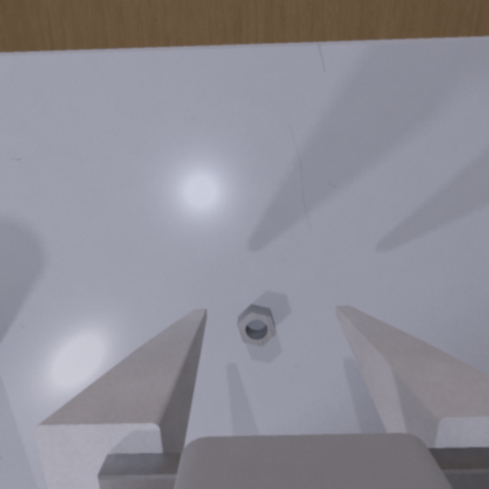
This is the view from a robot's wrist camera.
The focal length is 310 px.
[request] Say the depth of the nut. Report lengths in cm. Number only.
[reply] 18.0
[request] How far ahead, along the approach direction, is the spot at pixel (x=441, y=340) from the gripper fingers in cm? Number only.
[reply] 2.5
[request] Compute the left/right, up/down and forward/back components of the move to the spot at pixel (x=95, y=94), in the hand frame. Report lengths in cm. Number only. Use signs: + is right and up and forward.
[reply] [-8.5, +10.0, +2.9]
[request] Is the robot's tool lined up with the spot at pixel (x=284, y=190), allowing 3 centimetres of error?
[reply] No
